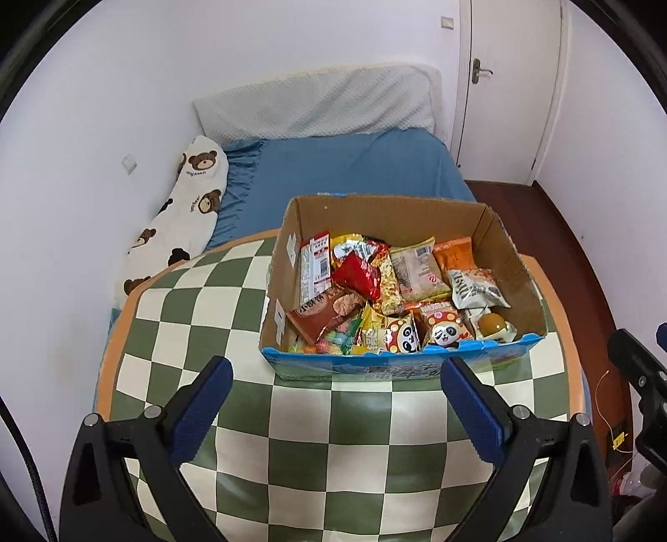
Out of point (332,433) and the bear-print cushion located at (183,217), which is closer in?
point (332,433)
Out of point (374,260) and the checkered table located at (334,450), which is closer in?
checkered table located at (334,450)
Out of the open cardboard box located at (506,245) and the orange packet located at (455,254), which is closer in?
open cardboard box
Out of the red packet located at (361,277) and the blue sheet located at (354,167), which is closer in?
red packet
Out of the white pillow located at (321,104) and the white packet located at (479,288), which is closer in?
white packet
